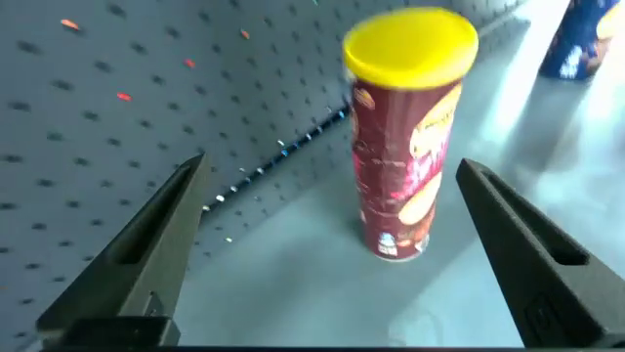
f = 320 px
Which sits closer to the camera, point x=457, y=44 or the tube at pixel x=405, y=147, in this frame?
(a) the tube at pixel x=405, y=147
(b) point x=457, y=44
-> (b)
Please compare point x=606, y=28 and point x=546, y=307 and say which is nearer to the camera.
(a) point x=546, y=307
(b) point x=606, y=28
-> (a)
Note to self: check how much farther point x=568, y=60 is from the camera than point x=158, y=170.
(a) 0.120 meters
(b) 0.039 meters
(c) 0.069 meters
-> (a)
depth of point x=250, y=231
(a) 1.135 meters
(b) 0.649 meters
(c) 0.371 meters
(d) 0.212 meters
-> (c)
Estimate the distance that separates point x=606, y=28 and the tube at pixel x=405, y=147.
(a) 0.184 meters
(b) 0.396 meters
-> (b)
